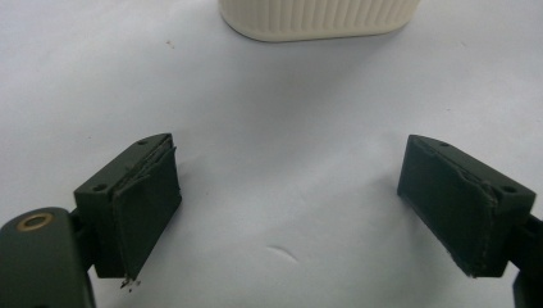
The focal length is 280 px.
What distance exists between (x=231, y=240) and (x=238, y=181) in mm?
21

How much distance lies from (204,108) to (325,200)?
62 mm

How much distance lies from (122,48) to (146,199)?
91mm

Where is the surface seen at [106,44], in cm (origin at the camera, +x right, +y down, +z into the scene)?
(-7.8, -5.2, 13.0)

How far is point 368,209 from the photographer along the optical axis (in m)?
0.100

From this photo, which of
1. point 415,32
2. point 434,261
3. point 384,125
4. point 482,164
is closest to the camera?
point 482,164

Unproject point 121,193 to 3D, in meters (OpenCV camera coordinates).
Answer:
(-0.034, 0.009, 0.063)

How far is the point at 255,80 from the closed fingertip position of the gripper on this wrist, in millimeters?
40

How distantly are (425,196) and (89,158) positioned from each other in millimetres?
119

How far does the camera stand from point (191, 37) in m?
0.133

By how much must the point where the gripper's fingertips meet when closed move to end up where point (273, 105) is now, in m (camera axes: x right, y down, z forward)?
(-0.009, -0.022, 0.006)

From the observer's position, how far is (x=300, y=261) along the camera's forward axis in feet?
0.305

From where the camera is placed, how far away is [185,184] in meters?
0.103

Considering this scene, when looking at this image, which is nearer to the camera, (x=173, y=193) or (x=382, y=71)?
(x=173, y=193)

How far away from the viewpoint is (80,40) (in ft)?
0.429

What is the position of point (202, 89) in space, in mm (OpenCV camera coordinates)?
(-30, -28, 120)

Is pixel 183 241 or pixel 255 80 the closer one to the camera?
pixel 183 241

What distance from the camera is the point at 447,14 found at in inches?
5.64

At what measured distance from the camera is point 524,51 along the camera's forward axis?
13.3cm

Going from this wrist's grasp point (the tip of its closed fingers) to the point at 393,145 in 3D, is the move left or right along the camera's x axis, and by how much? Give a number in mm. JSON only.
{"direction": "right", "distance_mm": 39}

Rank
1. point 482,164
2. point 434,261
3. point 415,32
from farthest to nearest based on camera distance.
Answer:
point 415,32, point 434,261, point 482,164

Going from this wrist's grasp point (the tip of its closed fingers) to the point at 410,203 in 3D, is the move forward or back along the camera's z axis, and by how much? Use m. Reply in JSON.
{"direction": "back", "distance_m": 0.018}

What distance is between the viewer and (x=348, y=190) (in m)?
0.103

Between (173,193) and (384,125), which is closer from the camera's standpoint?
(173,193)

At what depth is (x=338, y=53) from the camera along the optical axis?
0.130 meters

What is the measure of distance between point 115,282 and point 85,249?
1.34 inches

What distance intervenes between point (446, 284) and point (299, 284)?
0.159 feet
